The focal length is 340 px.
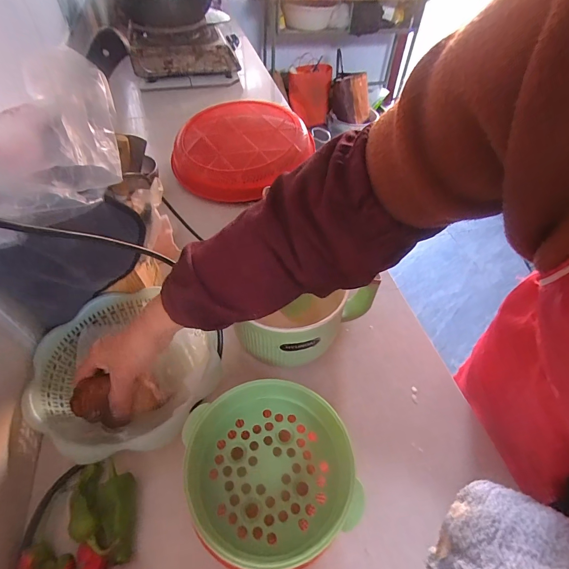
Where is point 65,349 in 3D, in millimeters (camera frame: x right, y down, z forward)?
(-314, 94, 485)

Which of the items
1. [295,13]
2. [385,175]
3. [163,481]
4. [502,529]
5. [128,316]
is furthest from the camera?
[295,13]

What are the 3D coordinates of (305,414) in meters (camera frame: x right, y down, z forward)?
(0.027, 0.162, 0.413)

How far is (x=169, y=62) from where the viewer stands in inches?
44.25

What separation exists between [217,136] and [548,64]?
71.0cm

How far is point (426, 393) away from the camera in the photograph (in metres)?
0.48

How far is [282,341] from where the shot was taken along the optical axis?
1.378 feet

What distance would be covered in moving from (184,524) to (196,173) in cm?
63.1

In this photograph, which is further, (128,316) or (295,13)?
(295,13)

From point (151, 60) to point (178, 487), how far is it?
4.148 ft

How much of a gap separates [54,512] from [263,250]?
388mm

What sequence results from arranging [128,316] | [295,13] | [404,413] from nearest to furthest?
[404,413], [128,316], [295,13]

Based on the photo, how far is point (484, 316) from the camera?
1.35 metres

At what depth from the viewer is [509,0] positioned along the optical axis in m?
0.15

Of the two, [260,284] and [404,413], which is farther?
[404,413]

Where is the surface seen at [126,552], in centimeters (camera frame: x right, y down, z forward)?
(-16.6, 28.4, 35.2)

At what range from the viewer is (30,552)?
34.8cm

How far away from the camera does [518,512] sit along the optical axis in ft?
0.91

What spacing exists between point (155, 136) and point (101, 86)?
94.2cm

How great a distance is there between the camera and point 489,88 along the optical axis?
0.16 metres

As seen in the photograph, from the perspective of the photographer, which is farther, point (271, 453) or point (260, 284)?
point (271, 453)

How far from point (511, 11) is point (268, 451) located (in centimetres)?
41.3

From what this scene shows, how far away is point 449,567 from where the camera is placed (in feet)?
0.91
